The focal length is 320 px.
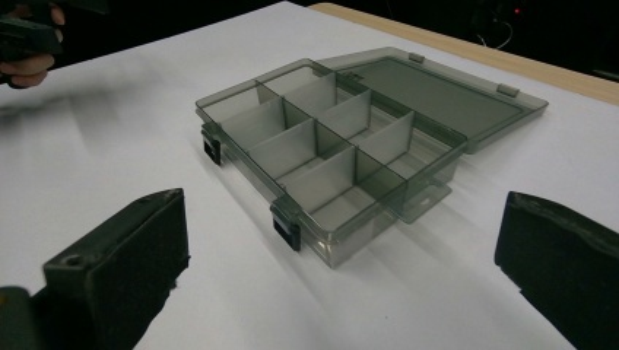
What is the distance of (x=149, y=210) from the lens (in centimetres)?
7.3

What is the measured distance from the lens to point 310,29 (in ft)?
1.708

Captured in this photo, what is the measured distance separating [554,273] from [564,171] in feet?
0.762

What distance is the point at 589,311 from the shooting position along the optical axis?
6.3 cm

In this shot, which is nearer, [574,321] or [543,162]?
[574,321]

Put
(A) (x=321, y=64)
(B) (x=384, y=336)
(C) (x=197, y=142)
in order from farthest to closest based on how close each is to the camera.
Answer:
1. (A) (x=321, y=64)
2. (C) (x=197, y=142)
3. (B) (x=384, y=336)

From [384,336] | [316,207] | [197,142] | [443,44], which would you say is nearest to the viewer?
[384,336]

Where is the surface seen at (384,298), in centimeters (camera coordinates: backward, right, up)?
(-18.8, 4.5, -7.3)

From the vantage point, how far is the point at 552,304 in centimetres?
7.1

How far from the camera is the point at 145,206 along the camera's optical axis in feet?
0.247

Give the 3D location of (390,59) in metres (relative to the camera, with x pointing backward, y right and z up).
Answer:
(-0.402, 0.104, 0.147)

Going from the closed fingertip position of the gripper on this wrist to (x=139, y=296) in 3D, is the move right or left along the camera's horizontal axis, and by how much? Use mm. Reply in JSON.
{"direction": "left", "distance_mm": 45}

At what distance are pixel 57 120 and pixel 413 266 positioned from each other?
428 mm

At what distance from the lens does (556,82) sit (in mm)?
361

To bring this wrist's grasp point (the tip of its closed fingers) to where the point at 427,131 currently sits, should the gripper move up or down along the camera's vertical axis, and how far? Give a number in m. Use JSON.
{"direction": "up", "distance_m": 0.041}

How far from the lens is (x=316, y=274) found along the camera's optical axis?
203 millimetres

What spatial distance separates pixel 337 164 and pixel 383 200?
0.049 m

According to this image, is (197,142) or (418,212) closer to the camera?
(418,212)

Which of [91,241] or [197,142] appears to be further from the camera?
[197,142]

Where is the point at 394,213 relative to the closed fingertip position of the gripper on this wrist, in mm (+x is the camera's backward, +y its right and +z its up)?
(-76, 42, -17)

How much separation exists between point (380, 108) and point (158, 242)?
0.801 ft

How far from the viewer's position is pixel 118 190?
278 millimetres

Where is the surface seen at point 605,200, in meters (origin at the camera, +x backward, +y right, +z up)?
(-0.224, 0.210, -0.018)

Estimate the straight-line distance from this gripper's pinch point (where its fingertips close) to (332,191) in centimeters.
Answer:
12.8

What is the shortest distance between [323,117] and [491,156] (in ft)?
0.480

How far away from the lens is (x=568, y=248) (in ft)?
0.217

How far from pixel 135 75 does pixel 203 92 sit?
0.138 m
